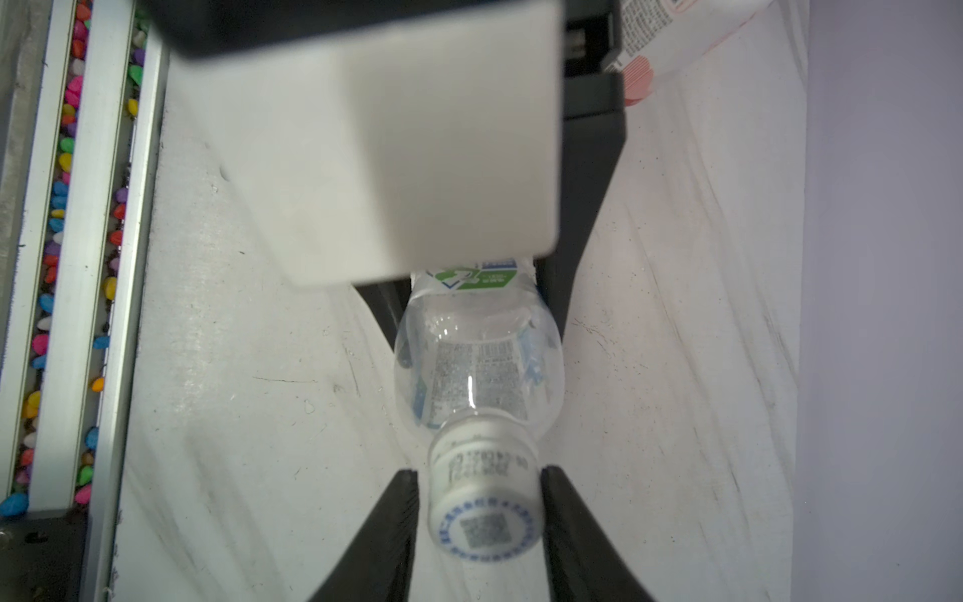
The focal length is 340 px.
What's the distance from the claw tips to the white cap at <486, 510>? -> 1.7 centimeters
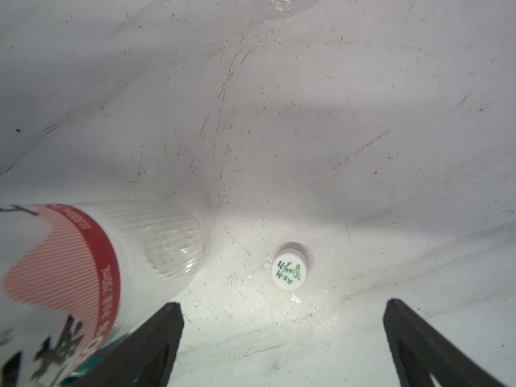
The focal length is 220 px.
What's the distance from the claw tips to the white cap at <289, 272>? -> 8.3 centimeters
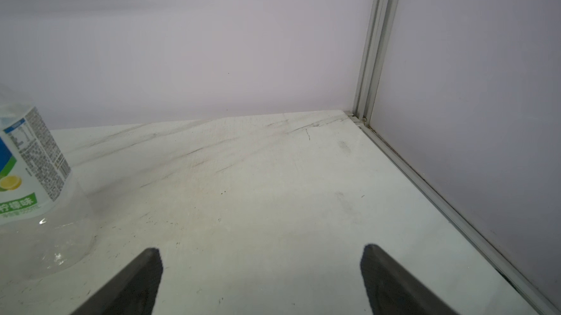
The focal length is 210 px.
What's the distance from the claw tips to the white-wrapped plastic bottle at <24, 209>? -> 20.0 centimeters
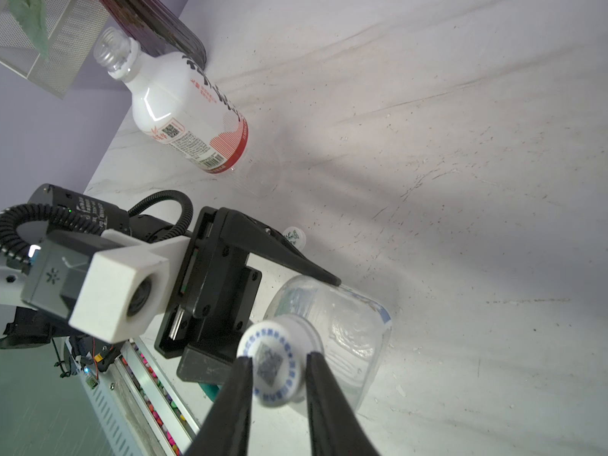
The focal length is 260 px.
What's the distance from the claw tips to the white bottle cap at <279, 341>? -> 0.9 centimeters
